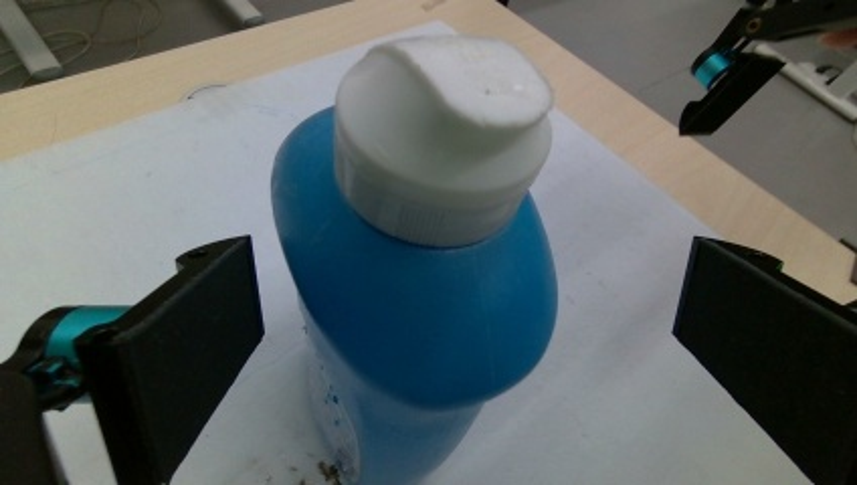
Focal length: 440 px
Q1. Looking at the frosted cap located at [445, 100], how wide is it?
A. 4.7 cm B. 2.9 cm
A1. B

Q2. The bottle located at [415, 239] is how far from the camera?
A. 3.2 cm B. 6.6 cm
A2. B

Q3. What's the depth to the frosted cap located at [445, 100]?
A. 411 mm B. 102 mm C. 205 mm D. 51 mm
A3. D

